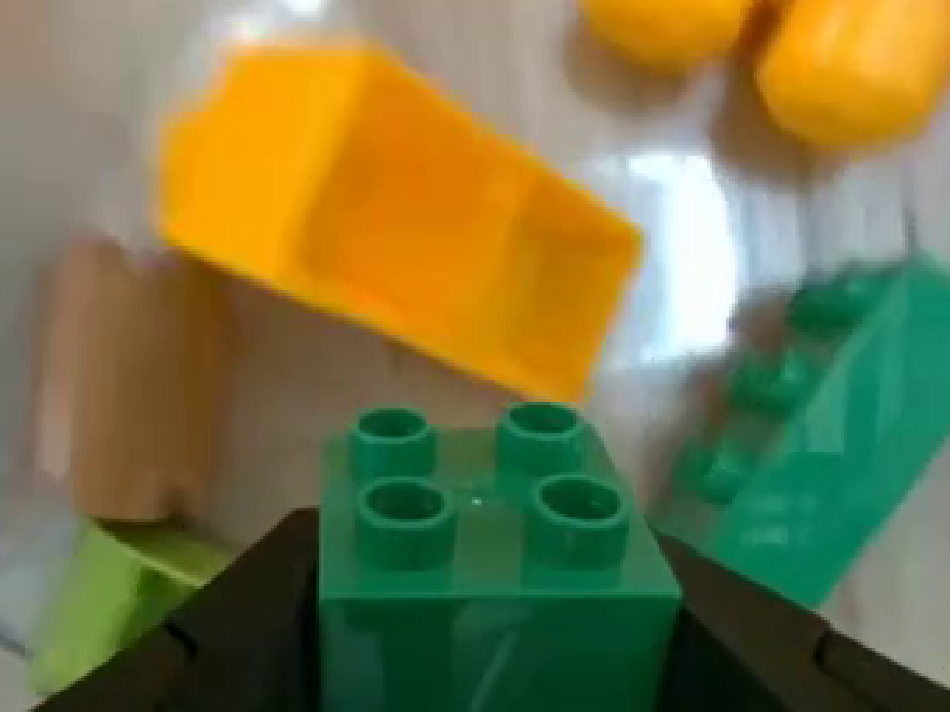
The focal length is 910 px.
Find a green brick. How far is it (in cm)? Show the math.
Location: (498, 582)
Endpoints: (319, 587), (668, 574)
Span in the image = √((668 - 319)² + (587 - 574)²) = 349 px
Physical span ≈ 3.3 cm
Depth = focal length × physical span / span in the image = 910 × 3.3 / 349 = 8.6 cm
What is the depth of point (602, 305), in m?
0.15
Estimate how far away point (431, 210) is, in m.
0.13
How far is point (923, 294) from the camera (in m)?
0.13
